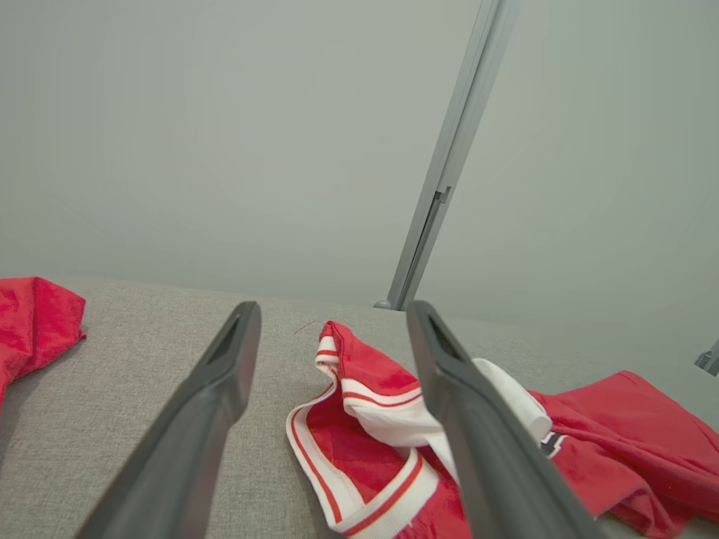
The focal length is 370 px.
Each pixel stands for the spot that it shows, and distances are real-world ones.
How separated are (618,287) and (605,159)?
33.1cm

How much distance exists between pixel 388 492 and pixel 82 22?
0.69 m

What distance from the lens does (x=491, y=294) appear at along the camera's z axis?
0.85 metres

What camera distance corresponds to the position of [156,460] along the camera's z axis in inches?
2.27

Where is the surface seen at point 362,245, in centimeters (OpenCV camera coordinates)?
(0.6, -4.6, 72.7)

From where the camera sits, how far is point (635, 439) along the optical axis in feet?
0.99

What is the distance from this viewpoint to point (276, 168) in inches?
24.87

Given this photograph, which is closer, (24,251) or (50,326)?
(50,326)

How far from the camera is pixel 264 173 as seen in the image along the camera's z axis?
2.070ft

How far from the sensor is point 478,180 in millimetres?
734

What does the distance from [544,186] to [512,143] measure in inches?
4.73

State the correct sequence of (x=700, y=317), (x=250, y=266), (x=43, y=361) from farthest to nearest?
(x=700, y=317) → (x=250, y=266) → (x=43, y=361)

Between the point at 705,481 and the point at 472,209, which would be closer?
the point at 705,481

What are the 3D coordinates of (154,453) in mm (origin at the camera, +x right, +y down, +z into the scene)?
(-35, 31, 59)

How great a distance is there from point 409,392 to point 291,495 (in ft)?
0.30

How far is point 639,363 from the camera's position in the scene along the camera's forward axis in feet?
1.72

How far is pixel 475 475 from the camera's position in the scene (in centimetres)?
6.3

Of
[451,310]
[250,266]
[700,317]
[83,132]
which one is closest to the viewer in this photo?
[83,132]

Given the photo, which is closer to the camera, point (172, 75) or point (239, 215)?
point (172, 75)

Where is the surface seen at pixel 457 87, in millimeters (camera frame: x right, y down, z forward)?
(168, -314, 650)

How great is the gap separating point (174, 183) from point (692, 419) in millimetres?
734

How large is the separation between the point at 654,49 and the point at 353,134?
0.59m

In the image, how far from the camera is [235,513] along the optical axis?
18.2 cm
